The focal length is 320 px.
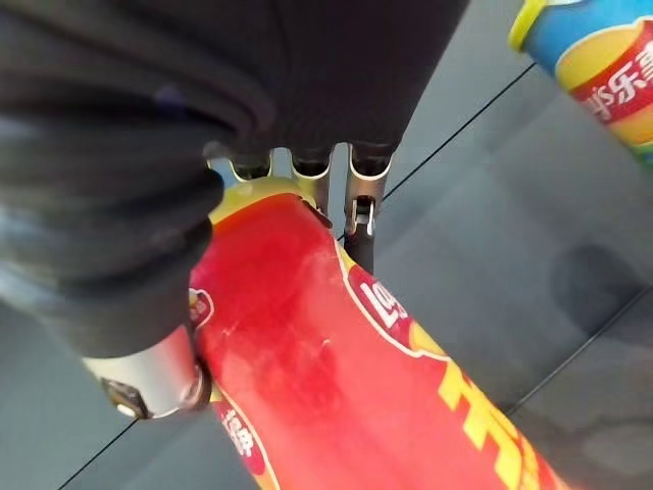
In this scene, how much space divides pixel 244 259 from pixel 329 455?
0.055 meters

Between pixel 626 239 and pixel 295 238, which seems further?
pixel 626 239

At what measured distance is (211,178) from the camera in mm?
64

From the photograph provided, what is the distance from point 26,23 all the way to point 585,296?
345 millimetres

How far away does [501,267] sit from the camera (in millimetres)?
273

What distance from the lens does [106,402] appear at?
33.1 centimetres

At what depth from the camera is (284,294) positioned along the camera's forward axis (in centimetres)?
8.8

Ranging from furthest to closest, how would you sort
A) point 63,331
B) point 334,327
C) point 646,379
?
1. point 646,379
2. point 334,327
3. point 63,331

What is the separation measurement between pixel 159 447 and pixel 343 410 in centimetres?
32.2

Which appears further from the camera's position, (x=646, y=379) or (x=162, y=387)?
(x=646, y=379)

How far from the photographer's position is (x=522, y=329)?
0.267 meters

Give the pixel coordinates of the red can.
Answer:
[347, 388]

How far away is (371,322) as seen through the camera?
0.085 m

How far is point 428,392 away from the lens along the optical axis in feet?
0.266

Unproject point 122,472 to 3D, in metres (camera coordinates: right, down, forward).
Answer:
(-0.191, 0.214, 0.324)

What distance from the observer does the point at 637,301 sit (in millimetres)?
254

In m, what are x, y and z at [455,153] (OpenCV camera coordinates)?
(0.129, -0.096, 0.285)

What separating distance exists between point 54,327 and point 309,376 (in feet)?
0.183
